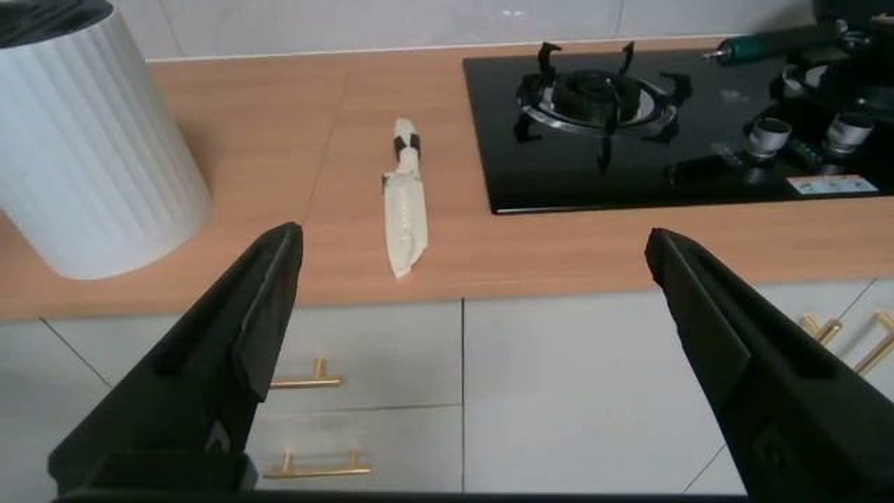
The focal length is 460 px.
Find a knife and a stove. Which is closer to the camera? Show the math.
Knife: pixel (401, 182), depth ≈ 49.0 cm
Stove: pixel (625, 130), depth ≈ 58.7 cm
Compare the depths: 49.0 < 58.7
Closer to the camera: knife
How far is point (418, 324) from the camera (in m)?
0.464
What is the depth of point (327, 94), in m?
0.688
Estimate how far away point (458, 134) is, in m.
0.589
